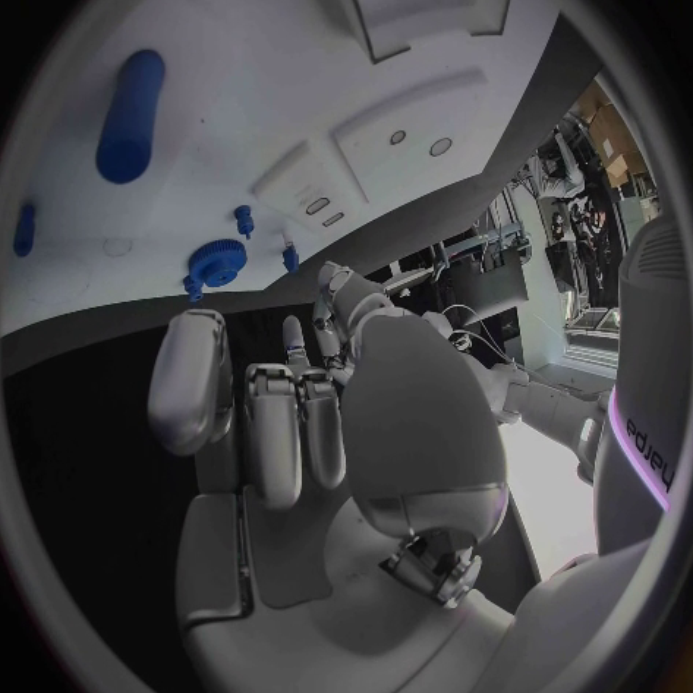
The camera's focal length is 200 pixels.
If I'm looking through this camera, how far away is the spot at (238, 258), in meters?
~0.174m
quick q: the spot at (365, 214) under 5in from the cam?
no
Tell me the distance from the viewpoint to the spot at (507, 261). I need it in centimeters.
~112.7cm
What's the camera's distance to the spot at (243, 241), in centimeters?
~17.2cm
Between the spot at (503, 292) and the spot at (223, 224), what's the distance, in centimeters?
~163.4cm
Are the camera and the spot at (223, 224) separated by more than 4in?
yes
